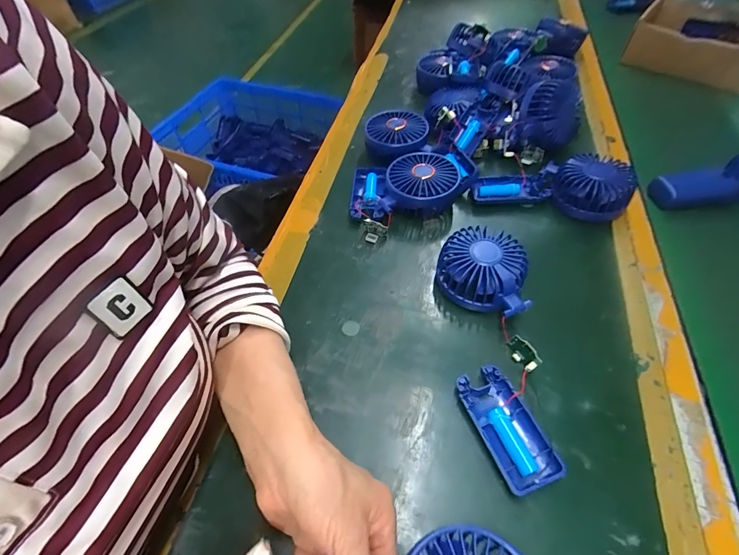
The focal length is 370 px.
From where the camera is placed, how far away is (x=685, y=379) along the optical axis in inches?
12.54

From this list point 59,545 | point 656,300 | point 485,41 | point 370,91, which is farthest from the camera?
point 370,91

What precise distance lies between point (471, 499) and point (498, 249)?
215 mm

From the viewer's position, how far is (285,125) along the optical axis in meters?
1.493

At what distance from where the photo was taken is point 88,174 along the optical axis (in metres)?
0.171

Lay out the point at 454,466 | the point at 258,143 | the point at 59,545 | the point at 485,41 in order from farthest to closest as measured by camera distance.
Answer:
1. the point at 258,143
2. the point at 485,41
3. the point at 454,466
4. the point at 59,545

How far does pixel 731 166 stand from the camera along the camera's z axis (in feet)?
1.527

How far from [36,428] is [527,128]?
21.32 inches

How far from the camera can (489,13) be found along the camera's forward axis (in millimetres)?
1020

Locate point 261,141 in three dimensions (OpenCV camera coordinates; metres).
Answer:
(-0.414, -0.522, 1.420)

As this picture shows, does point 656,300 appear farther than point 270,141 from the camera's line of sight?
No

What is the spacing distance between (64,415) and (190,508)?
15.6cm

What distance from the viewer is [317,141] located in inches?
55.03

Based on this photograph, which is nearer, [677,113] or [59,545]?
[59,545]

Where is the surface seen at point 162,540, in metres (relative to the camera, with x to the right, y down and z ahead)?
(-0.143, 0.181, 0.254)

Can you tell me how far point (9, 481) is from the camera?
0.149 m

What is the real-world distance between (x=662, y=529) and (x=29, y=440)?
37.5cm

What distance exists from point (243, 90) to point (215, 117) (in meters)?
0.169

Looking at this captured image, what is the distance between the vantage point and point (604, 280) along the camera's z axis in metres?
0.387

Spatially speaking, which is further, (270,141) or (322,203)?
(270,141)

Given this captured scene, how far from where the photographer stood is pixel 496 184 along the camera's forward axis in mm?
467

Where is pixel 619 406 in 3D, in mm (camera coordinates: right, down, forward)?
(207, 107, 306)

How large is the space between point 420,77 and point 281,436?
63.1 centimetres
